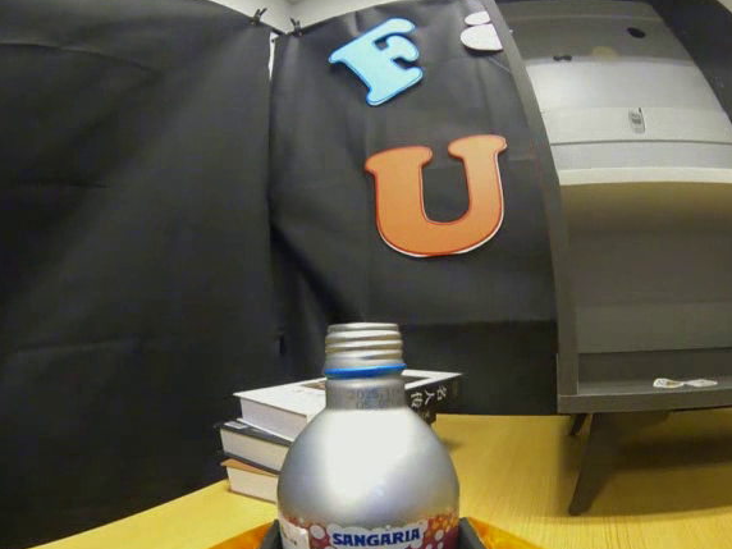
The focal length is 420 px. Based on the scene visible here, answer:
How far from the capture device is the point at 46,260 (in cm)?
63.6

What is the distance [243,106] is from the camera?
0.941m

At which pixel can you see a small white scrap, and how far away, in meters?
(662, 383), 0.266 meters

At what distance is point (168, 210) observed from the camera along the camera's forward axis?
80.3 cm

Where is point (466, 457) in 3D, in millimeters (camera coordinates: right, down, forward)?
(134, 271, 478)

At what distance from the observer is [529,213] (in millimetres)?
706

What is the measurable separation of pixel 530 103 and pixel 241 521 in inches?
20.93

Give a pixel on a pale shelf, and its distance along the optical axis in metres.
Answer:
(700, 181), 0.240 metres

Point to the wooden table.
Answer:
(719, 535)

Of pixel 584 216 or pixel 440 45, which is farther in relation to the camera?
pixel 440 45

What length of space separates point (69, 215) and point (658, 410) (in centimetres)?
97.5

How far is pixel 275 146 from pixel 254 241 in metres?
0.292

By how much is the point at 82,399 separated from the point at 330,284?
0.594 m

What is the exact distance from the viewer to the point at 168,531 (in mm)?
294

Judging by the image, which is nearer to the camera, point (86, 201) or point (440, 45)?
point (86, 201)

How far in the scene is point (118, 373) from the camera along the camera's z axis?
68.8 cm

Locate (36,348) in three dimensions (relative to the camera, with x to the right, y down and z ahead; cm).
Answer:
(-64.6, 12.3, 59.7)

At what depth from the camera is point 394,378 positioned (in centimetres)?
11.7

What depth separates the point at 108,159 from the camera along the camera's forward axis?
28.83 inches

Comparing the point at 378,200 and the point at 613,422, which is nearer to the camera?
the point at 613,422
